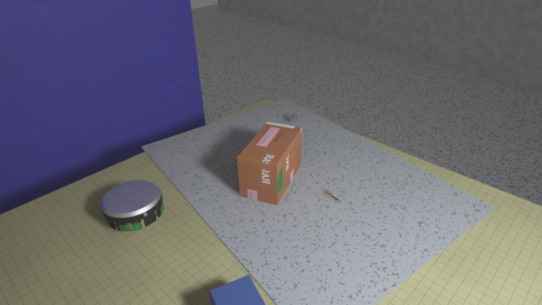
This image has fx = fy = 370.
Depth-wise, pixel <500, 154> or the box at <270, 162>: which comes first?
the box at <270, 162>
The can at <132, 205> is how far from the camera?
roughly 523 millimeters
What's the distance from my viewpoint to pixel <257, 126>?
roughly 785 millimeters
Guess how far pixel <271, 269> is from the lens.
roughly 465 millimeters
